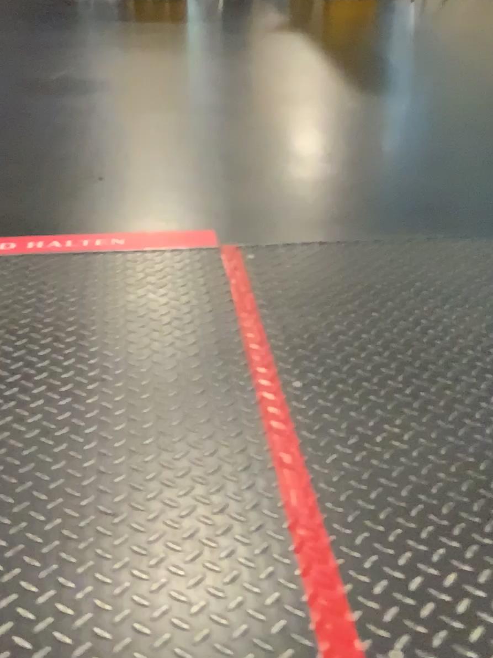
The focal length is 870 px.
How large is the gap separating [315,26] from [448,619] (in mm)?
4173

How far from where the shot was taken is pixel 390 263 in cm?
196

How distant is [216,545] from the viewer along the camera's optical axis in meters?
1.16

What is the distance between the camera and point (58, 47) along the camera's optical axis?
416 centimetres

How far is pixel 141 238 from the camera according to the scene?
2040 millimetres

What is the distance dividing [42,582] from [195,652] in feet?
0.72

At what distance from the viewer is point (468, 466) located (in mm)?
1301

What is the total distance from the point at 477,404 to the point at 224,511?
0.49 m

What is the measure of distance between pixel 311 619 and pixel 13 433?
572 millimetres

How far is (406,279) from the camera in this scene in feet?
6.16

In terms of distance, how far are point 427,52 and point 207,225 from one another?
8.19 ft

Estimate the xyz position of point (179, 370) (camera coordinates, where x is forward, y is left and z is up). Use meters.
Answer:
(1.54, 0.12, -0.07)

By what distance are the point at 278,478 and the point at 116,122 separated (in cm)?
200

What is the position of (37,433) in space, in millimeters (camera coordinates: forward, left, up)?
(1373, 321, -159)

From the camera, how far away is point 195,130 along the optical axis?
289 centimetres

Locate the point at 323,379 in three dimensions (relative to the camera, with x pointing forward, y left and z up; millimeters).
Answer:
(1517, -134, -86)

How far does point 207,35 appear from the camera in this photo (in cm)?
446

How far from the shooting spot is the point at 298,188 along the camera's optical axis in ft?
7.83
